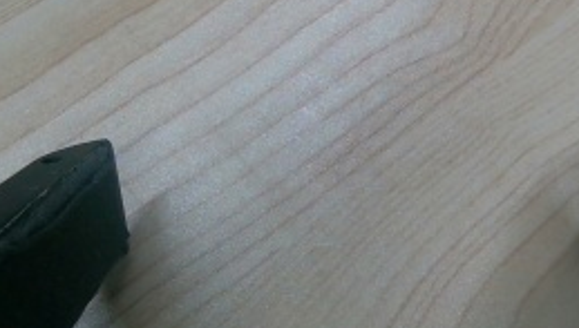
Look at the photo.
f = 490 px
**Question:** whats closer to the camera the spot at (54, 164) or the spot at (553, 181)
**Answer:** the spot at (54, 164)

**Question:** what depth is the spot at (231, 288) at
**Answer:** 9.6 cm

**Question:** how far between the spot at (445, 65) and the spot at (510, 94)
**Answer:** 1.6 cm

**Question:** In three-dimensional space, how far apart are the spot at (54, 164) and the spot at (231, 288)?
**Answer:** 4.0 cm

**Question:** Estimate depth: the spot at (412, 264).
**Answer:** 9.6 cm

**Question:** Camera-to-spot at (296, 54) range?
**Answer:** 11.5 cm

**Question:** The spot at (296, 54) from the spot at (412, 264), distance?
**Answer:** 5.5 cm

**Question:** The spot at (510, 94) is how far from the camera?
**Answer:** 10.8 cm

